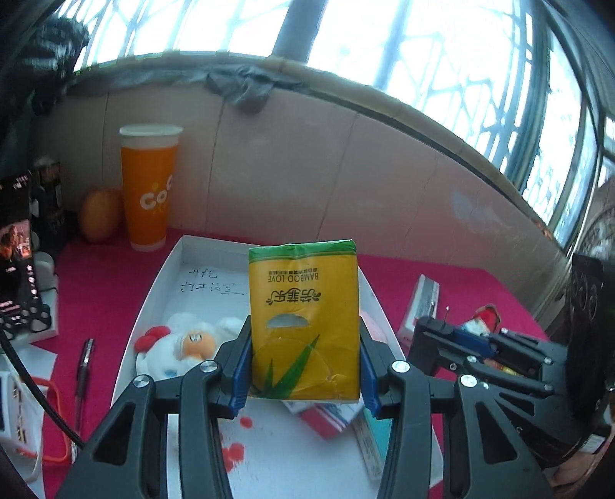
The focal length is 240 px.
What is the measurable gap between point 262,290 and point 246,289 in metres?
0.195

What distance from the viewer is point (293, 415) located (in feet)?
0.570

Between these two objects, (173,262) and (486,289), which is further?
(486,289)

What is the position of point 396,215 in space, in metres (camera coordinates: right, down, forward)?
(0.178, -0.088, 0.429)

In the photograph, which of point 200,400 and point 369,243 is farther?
point 369,243

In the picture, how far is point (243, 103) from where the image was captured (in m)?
0.251

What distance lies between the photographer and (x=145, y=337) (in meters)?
0.151

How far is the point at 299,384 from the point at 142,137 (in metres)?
0.272

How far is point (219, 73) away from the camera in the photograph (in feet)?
0.765

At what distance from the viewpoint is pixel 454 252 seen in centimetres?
53.6

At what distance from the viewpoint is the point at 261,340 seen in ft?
0.313

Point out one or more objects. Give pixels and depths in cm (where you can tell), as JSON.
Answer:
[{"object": "yellow-and-green tissue pack", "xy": [304, 307], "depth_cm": 9.7}, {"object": "white tray", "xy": [154, 303], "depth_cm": 19.2}, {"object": "pen", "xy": [83, 369]}, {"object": "white plush chicken", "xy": [181, 342], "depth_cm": 14.6}, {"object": "orange fruit", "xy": [100, 215]}]

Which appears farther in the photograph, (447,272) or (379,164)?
(447,272)

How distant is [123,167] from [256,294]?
255mm

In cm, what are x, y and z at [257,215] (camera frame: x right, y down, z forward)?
(-7.5, -7.2, 37.1)

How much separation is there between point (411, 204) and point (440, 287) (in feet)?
0.607

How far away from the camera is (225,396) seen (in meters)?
0.069

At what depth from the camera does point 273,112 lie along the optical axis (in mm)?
283
